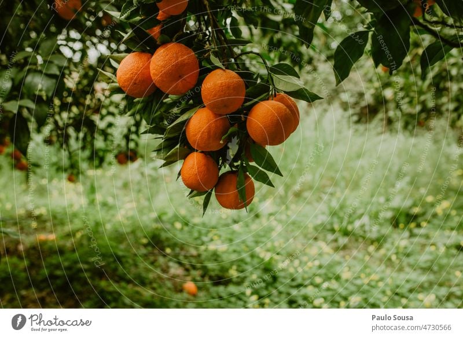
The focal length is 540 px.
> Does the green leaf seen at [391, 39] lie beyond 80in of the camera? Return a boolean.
False
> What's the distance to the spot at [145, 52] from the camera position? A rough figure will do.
Approx. 31in
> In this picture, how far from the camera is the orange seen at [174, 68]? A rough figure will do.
Approx. 29in
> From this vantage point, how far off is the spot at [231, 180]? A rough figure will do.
Approx. 32in
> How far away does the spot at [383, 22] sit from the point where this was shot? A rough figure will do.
Approx. 35in
